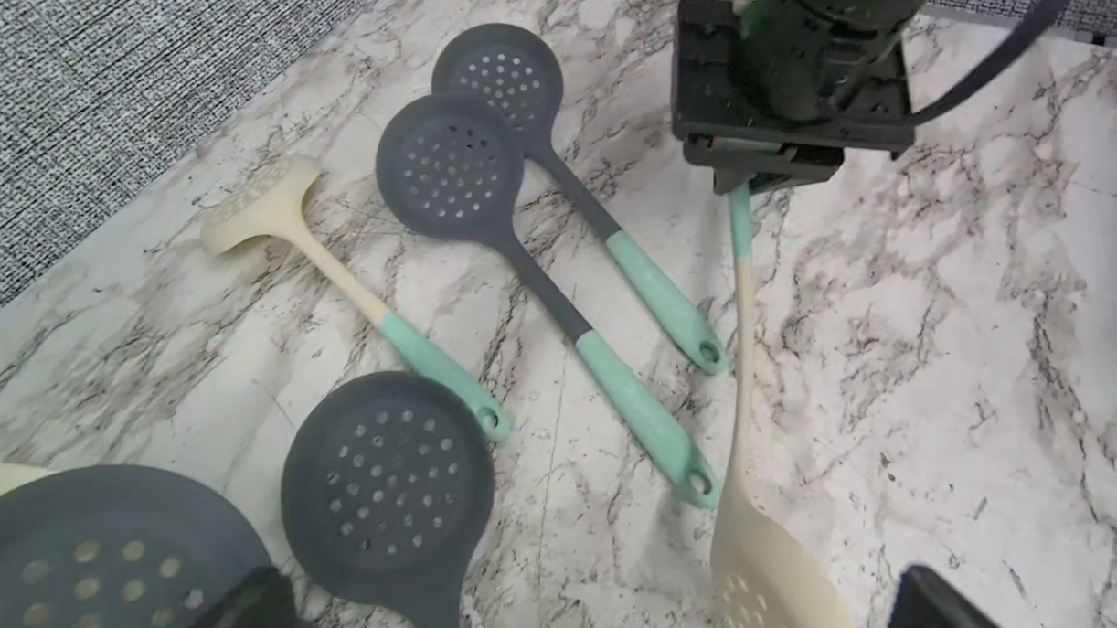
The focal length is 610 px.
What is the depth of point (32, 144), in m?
0.48
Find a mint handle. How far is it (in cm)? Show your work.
Pixel: (398, 325)
Edges: (383, 319), (509, 433)
Size in the image = √((509 - 383)² + (433 - 319)²) = 170 px
True size ≈ 10.3 cm
Distance = focal length × true size / size in the image = 610 × 10.3 / 170 = 37.0 cm
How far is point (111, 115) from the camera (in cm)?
51.9
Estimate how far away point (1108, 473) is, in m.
0.28
